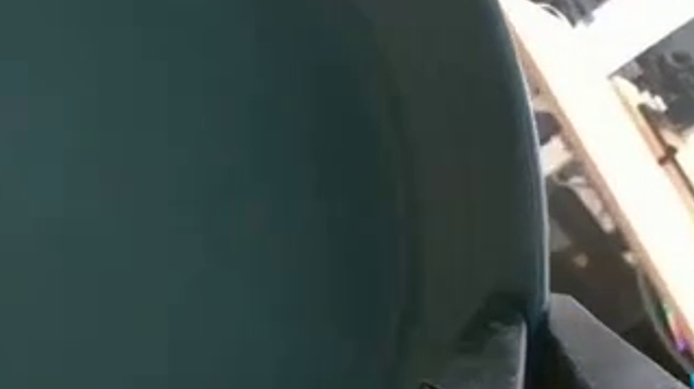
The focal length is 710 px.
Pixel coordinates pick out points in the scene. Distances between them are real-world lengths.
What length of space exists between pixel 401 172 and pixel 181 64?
0.173 feet

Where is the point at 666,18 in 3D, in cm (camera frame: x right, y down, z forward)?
(75.3, -42.1, 157.8)

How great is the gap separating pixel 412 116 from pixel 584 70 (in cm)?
176.8

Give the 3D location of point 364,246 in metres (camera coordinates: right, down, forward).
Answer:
(0.004, 0.010, 0.135)

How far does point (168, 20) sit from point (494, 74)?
0.073 metres

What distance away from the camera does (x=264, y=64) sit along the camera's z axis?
5.71 inches

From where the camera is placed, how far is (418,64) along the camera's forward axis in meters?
0.124

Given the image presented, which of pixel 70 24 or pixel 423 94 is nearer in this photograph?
pixel 423 94

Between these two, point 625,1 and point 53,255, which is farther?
point 625,1

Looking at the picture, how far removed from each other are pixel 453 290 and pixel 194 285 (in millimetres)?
57

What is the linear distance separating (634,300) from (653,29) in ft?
2.487

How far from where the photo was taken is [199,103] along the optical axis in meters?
0.151

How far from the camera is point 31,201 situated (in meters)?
0.168

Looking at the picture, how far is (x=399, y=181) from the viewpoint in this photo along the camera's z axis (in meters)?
0.131

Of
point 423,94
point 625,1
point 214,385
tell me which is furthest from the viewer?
point 625,1

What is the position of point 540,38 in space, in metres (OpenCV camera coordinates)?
(0.445, -0.362, 1.587)

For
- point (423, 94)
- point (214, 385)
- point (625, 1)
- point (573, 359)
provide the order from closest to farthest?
point (573, 359) → point (423, 94) → point (214, 385) → point (625, 1)

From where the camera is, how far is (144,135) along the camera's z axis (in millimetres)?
157

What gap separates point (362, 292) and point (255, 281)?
0.076ft

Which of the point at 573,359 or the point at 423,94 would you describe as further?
the point at 423,94

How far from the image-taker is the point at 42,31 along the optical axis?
0.162 m

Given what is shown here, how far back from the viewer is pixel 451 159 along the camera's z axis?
120mm

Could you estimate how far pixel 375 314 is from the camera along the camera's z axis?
13.3cm
